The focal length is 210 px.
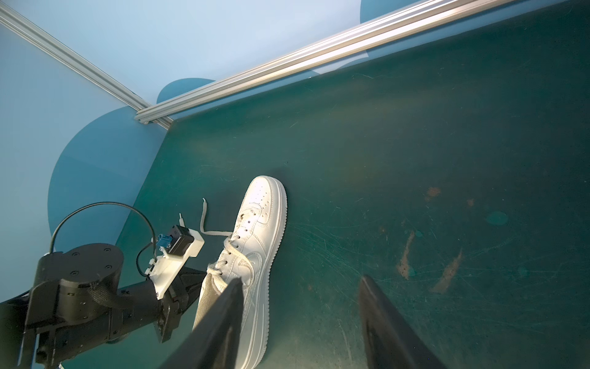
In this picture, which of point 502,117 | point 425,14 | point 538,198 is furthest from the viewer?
point 425,14

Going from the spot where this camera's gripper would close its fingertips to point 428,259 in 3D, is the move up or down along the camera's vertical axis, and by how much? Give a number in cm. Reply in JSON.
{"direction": "down", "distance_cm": 5.7}

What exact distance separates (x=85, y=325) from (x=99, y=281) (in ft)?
0.221

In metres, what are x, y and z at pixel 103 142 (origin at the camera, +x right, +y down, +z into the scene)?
(-0.626, -0.078, 0.670)

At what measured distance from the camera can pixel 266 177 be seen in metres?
0.385

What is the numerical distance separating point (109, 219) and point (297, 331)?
71.5cm

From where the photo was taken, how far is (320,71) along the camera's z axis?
0.503 meters

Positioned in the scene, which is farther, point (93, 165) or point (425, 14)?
point (93, 165)

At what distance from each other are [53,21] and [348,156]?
820mm

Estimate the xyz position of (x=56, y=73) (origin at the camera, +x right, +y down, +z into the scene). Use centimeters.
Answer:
(-68.6, -25.2, 58.8)

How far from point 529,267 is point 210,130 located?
0.699 meters

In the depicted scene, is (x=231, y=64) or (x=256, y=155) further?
(x=231, y=64)

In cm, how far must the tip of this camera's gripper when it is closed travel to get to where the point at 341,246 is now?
24.0

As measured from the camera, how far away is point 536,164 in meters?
0.248

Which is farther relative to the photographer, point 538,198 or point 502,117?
point 502,117

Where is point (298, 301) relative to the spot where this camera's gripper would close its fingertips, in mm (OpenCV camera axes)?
(4, 137, 217)

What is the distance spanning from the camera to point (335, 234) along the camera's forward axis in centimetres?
32.8

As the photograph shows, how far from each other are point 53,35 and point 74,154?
31.1 centimetres

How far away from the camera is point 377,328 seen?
69 millimetres

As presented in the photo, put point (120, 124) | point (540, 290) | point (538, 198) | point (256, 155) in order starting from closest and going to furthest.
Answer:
point (540, 290)
point (538, 198)
point (256, 155)
point (120, 124)

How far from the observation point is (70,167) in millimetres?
605

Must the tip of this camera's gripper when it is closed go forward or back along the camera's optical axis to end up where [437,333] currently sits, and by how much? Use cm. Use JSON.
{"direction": "forward", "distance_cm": 13.5}

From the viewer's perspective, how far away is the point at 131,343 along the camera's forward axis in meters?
0.437

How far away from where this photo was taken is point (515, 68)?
305 millimetres

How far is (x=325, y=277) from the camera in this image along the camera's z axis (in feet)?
1.009

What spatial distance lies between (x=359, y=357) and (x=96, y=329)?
1.047ft

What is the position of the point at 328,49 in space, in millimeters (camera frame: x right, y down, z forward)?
(63, -217, 405)
